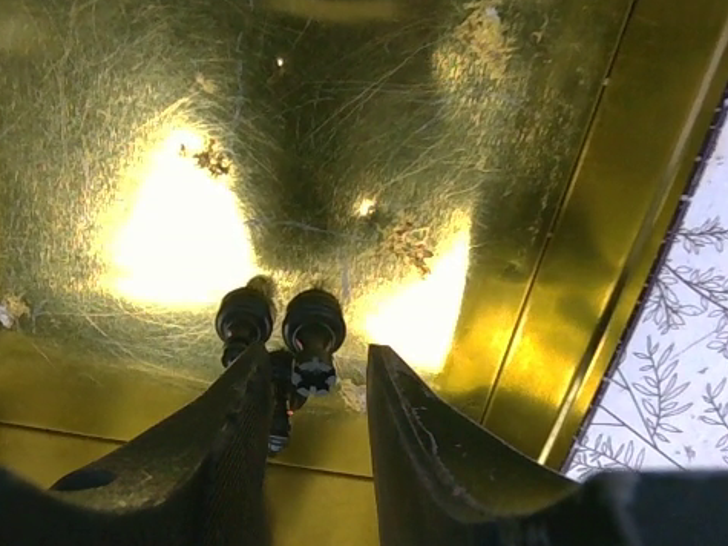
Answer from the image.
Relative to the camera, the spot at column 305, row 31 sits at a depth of 15 centimetres.
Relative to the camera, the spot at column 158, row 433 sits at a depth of 9 centimetres.
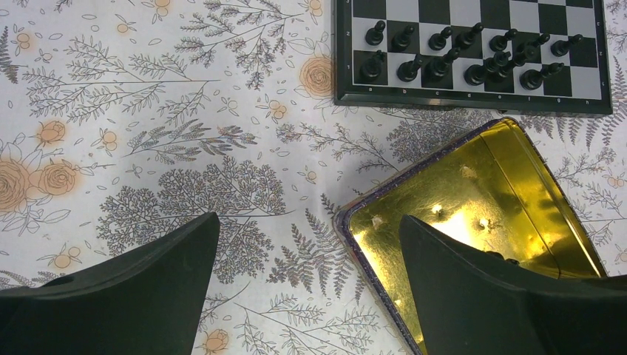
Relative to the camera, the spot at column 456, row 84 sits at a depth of 29 centimetres.
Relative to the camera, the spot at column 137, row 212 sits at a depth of 26 centimetres.
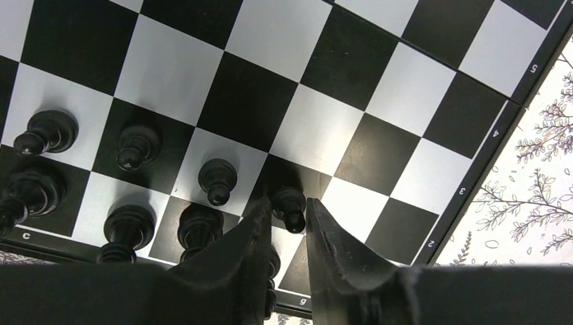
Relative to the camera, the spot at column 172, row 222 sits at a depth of 15 centimetres.
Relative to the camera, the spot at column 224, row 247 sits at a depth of 9 centimetres.
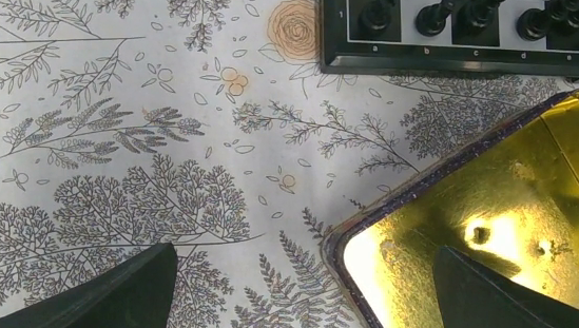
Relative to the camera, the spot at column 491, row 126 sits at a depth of 29 centimetres.
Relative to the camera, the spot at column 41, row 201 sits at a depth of 26 centimetres.
